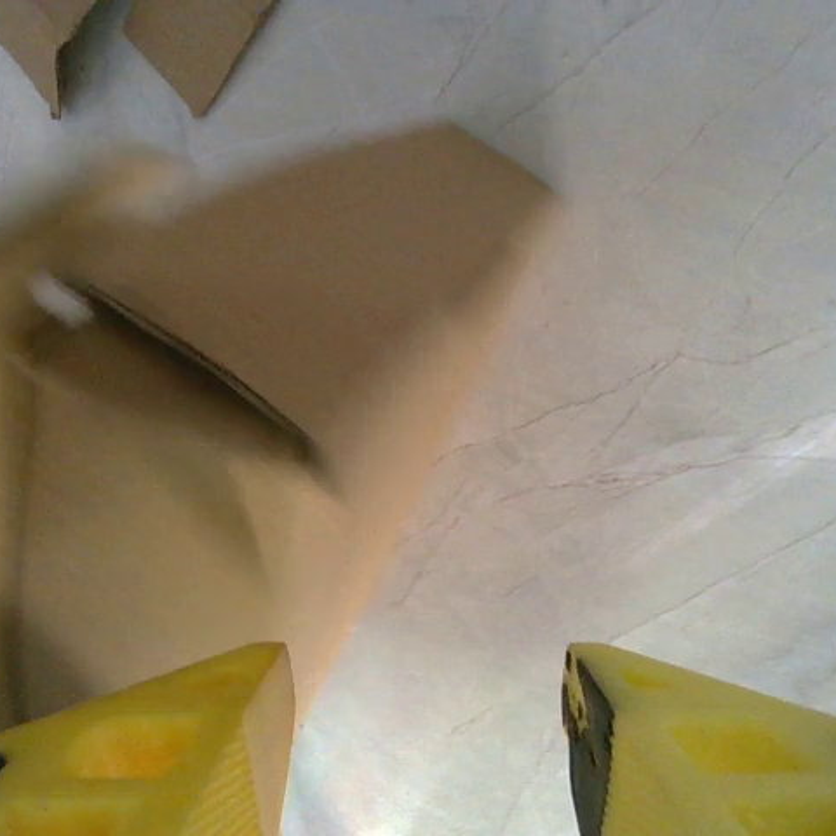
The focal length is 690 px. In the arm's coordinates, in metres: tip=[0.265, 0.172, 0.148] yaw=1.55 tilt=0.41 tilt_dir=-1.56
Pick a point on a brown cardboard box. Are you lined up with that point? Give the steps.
Brown cardboard box: at (192, 39)
Where the gripper would land: (602, 345)
Gap right in the picture ≈ -0.129 m
Gap up in the picture ≈ 0.084 m
Picture right, in the arm's axes = (cos(yaw), sin(yaw)) = (cos(1.55), sin(1.55)) = (0.021, 1.000)
Picture up, in the arm's axes = (-sin(yaw), cos(yaw)) = (-1.000, 0.021)
Move = gap right × picture right + gap up × picture up = -0.129 × (0.021, 1.000) + 0.084 × (-1.000, 0.021) = (-0.087, -0.127) m
Goal = tip + move = (0.265, 0.172) + (-0.087, -0.127) = (0.178, 0.045) m
Distance to move = √((-0.087)² + (-0.127)²) = 0.154 m
Lined up (within 0.02 m)? 0.154 ≥ 0.02, so no
